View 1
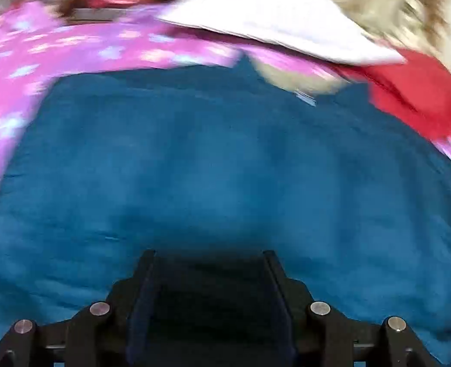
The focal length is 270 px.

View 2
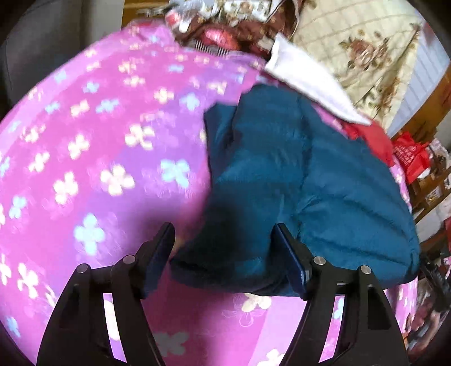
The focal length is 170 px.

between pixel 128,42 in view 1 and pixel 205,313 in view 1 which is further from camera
pixel 128,42 in view 1
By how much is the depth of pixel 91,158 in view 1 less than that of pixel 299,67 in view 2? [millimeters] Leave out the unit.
291
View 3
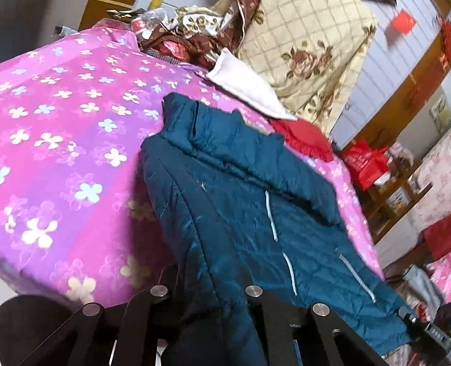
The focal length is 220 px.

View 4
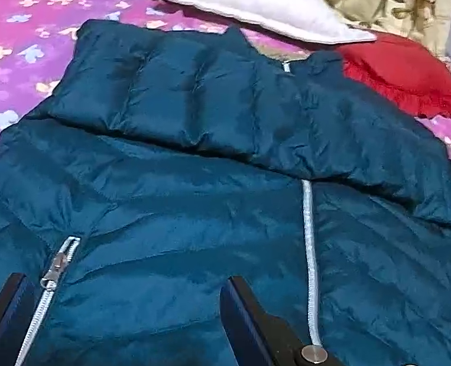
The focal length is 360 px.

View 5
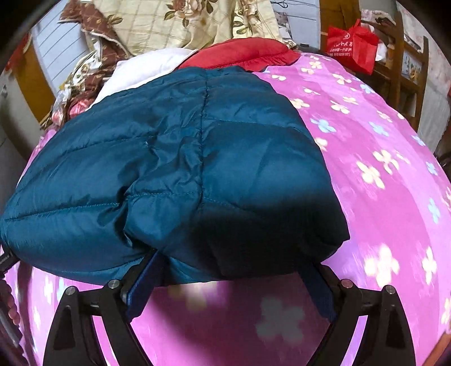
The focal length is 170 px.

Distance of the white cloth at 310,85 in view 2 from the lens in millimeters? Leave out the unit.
435
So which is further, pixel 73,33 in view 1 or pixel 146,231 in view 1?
pixel 73,33 in view 1
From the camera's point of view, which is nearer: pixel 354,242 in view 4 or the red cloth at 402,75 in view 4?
pixel 354,242 in view 4
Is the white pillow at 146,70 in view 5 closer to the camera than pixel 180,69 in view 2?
no
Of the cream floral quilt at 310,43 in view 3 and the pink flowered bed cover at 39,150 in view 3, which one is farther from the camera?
cream floral quilt
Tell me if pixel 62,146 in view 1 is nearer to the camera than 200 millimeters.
yes
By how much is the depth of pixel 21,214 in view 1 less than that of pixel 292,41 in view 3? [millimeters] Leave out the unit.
852
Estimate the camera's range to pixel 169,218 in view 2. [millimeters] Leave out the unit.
173
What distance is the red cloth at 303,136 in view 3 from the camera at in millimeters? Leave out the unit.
904
